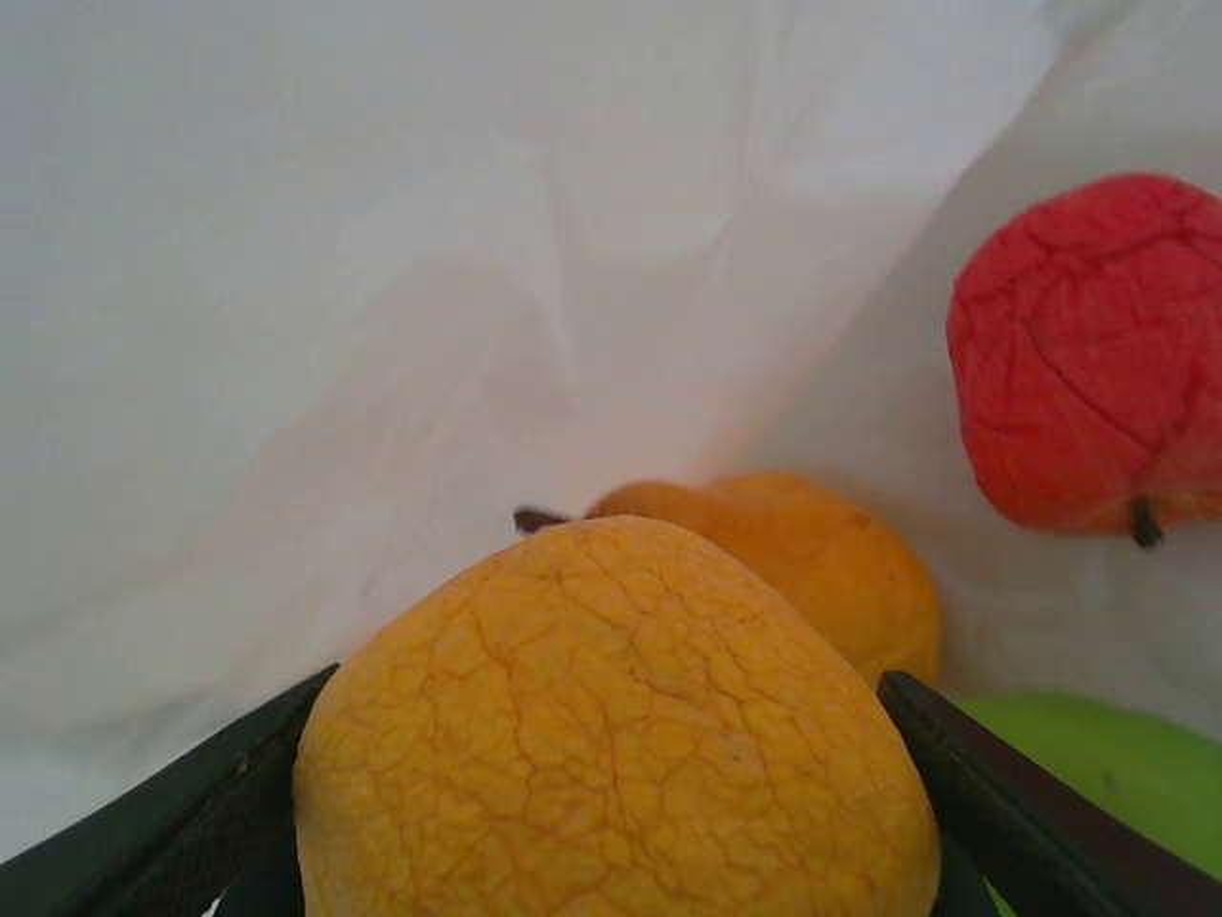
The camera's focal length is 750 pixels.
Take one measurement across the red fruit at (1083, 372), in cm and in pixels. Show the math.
Physical size ≈ 6.3 cm
Endpoints: (1083, 186), (1083, 533)
Size in pixels = 533 - 186 = 347 px
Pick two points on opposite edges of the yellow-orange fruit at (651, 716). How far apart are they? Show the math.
Physical size ≈ 6.2 cm
Endpoints: (310, 716), (886, 716)
Size in pixels = 886 - 310 = 576 px
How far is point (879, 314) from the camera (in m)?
0.20
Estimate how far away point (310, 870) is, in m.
0.07
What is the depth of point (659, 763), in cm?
6.9
